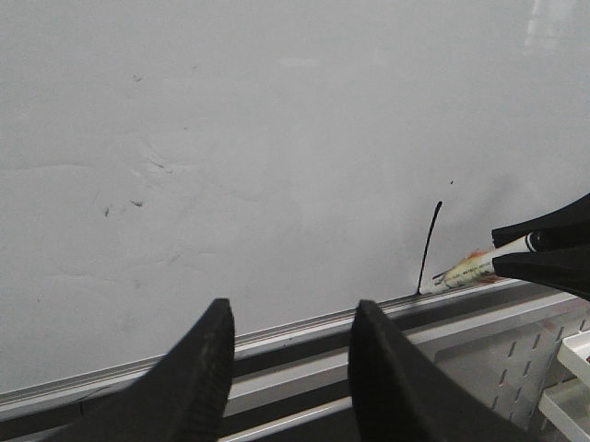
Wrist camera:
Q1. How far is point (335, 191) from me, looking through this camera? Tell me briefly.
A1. Depth: 0.327 m.

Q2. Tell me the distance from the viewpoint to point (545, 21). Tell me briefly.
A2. About 0.344 m from the camera.

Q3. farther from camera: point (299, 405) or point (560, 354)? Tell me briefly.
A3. Point (560, 354), by depth.

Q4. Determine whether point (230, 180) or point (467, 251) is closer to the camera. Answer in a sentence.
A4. The nearer one is point (230, 180).

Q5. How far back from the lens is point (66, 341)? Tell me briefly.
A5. Roughly 0.290 m.

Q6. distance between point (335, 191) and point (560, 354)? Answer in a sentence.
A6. My estimate is 0.430 m.

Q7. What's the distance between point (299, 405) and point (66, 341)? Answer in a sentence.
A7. I get 0.215 m.

